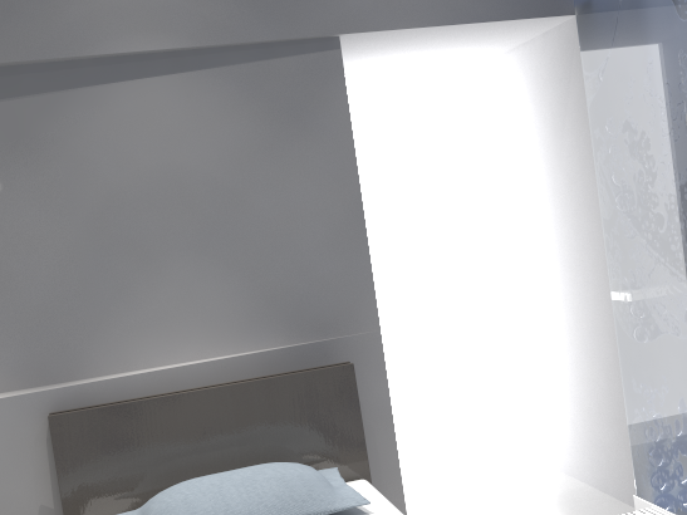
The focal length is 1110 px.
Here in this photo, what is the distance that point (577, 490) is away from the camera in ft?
15.9

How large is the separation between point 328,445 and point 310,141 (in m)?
1.11

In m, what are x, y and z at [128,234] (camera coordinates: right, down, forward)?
(-0.75, -0.08, 4.01)

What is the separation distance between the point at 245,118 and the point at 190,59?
0.28 m

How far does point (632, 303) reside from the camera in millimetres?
4155

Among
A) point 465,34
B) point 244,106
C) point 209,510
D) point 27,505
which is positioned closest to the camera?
point 209,510

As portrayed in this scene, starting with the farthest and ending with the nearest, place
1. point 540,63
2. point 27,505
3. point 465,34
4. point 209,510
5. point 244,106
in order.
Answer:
point 540,63, point 465,34, point 244,106, point 27,505, point 209,510

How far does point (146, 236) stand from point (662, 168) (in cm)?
182

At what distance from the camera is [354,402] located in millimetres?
3934

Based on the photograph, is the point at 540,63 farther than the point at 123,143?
Yes

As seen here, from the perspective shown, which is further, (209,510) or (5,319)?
(5,319)

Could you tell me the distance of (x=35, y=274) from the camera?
395cm

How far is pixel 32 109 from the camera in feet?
12.9

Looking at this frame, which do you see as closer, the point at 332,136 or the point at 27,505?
the point at 27,505

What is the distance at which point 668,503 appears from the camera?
408 centimetres

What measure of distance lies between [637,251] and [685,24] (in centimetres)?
91

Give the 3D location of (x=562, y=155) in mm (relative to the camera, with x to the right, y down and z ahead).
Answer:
(928, -436, 4686)

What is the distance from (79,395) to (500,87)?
2.54 metres

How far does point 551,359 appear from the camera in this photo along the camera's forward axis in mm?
5141

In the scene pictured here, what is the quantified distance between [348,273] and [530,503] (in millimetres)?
1424

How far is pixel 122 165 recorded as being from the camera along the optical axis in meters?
4.00

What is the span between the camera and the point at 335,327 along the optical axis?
4148mm

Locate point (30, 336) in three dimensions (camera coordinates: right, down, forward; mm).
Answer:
(-1070, 272, 3947)
